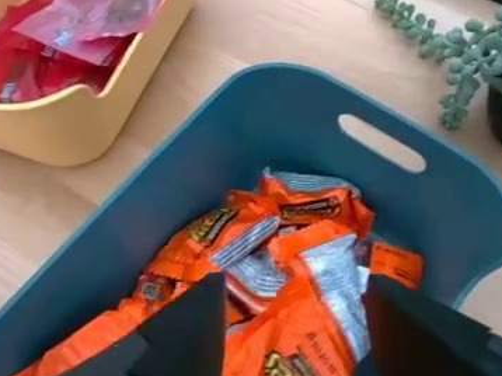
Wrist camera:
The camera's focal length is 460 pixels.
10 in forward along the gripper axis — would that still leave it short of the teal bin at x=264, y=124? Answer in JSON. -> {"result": false}
